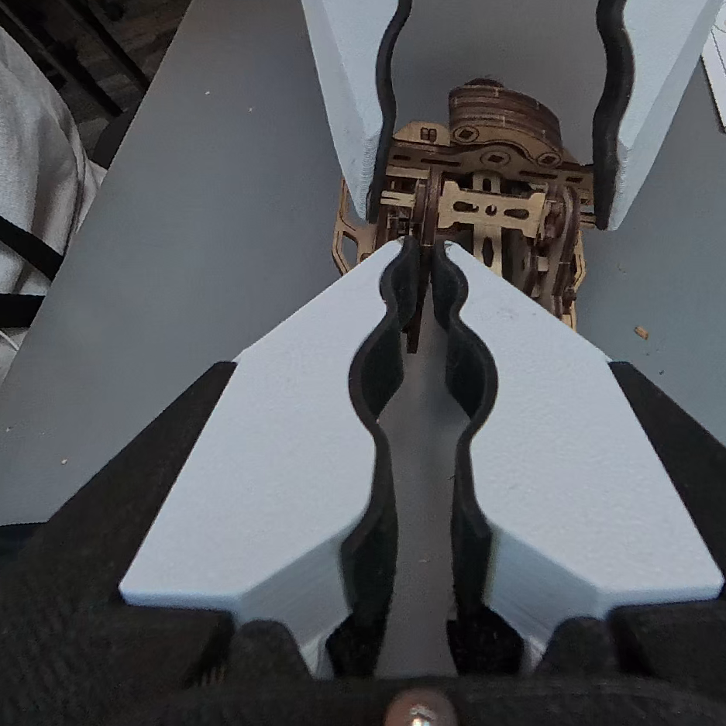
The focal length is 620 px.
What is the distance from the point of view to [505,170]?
0.492 ft

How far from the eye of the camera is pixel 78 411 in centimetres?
26.7

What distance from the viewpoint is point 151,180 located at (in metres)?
0.332

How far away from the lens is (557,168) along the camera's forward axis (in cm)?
14.8

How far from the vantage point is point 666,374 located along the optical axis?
16.1 cm

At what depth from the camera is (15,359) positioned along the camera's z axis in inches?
12.00

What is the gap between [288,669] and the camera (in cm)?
6.2
